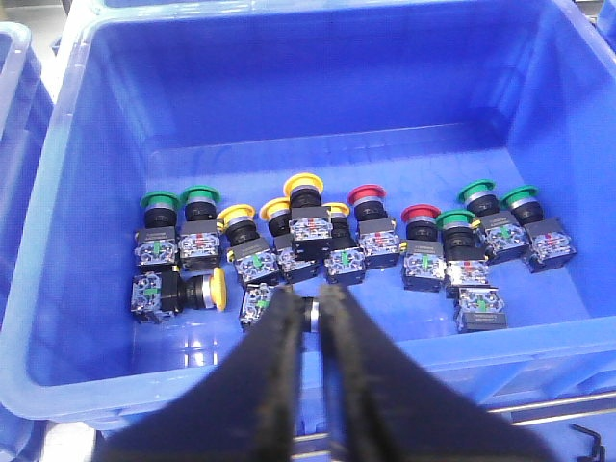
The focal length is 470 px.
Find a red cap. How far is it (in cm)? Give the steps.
Location: (422, 209)
Endpoints: (402, 214), (439, 209)
Size in pixels = √((439 − 402)² + (214 − 209)²) = 37 px
Physical size ≈ 3.4 cm
Depth = focal length × physical size ÷ size in pixels = 470 × 3.4 ÷ 37 = 43.2 cm
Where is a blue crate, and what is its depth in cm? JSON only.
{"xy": [420, 98], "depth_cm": 51.0}
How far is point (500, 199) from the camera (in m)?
0.48
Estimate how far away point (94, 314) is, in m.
0.33
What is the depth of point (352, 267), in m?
0.41
